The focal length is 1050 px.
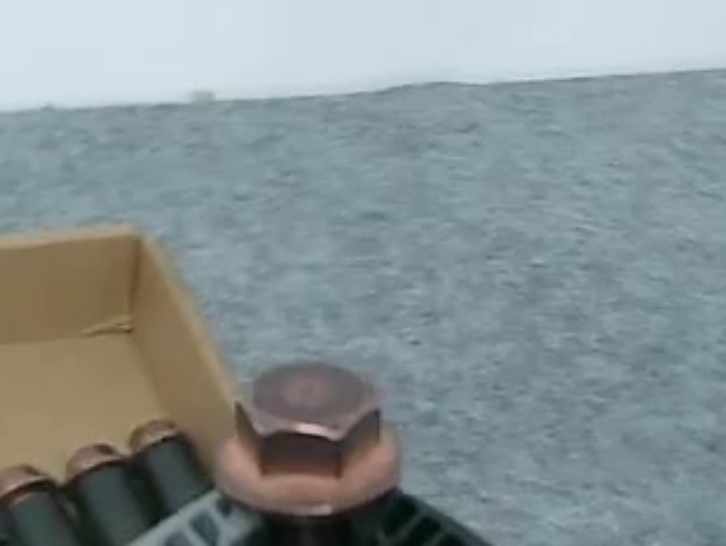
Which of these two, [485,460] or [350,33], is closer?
[485,460]

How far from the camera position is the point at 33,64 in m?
0.445

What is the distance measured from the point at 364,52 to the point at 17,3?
0.161 metres

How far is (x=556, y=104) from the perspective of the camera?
0.545m

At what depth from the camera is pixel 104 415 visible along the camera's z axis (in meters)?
0.329

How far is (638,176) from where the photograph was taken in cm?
50.5

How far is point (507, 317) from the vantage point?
404mm

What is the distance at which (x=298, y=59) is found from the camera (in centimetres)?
50.0

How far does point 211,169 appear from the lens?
445 mm

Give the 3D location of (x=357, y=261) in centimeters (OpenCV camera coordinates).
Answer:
(-0.2, -0.5, 41.4)

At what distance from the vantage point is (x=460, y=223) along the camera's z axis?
0.447 m

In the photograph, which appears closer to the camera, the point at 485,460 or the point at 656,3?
the point at 485,460

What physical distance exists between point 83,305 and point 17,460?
0.057 meters

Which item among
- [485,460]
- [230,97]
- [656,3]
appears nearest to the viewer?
[485,460]

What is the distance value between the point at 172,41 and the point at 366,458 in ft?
1.254

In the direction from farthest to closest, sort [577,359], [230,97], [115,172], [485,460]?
[230,97] → [115,172] → [577,359] → [485,460]

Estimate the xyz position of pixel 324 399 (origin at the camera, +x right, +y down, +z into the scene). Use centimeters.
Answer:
(-0.4, 1.3, 11.0)

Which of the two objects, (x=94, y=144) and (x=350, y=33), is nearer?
(x=94, y=144)

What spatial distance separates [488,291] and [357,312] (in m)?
0.058

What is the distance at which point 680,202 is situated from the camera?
19.42 inches

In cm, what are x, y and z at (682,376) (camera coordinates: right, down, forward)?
(12.1, 3.9, 39.6)

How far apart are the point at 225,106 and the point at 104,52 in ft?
0.189

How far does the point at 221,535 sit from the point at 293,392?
16 millimetres
